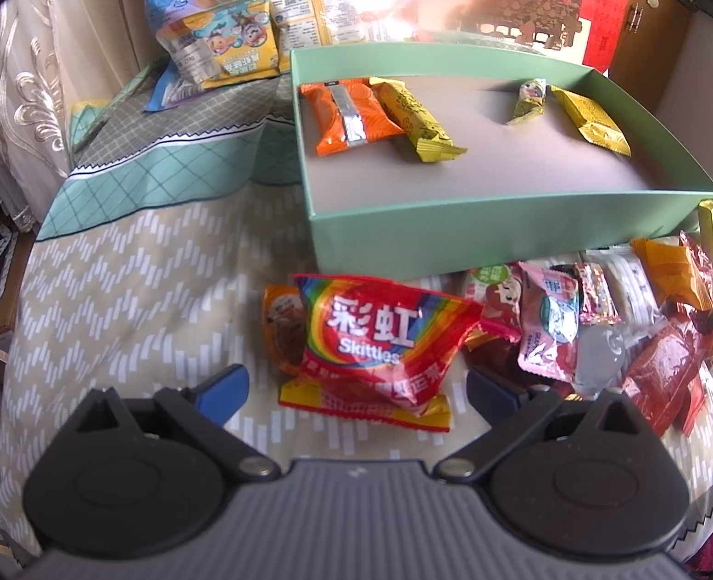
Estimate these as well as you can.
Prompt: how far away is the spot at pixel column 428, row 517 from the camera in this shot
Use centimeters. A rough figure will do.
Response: 5 cm

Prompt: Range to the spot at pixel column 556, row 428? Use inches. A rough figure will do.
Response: 3 in

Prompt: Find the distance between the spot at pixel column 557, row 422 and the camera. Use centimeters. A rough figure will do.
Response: 8 cm

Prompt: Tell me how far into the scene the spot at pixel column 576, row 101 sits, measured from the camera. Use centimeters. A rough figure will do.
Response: 29 cm

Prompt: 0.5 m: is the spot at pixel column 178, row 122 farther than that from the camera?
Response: no

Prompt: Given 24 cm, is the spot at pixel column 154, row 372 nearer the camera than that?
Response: yes

